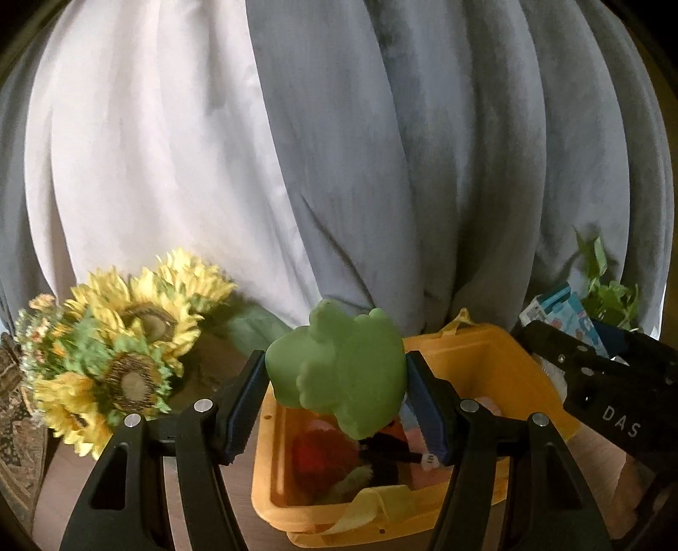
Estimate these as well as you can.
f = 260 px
Q: Report the depth value at the red plush at (x=321, y=453).
A: 0.21 meters
Q: Report the depth value at the soft green frog toy at (x=343, y=369).
A: 0.09 meters
Q: Report the depth value at the yellow bin at (x=478, y=360).
A: 0.30 meters
Q: Report the depth value at the spot at pixel (x=495, y=98).
A: 0.20 meters
Q: Report the depth value at the spot at pixel (x=470, y=106).
A: 0.24 meters
Q: Report the depth value at the spot at pixel (x=308, y=159).
A: 0.27 meters
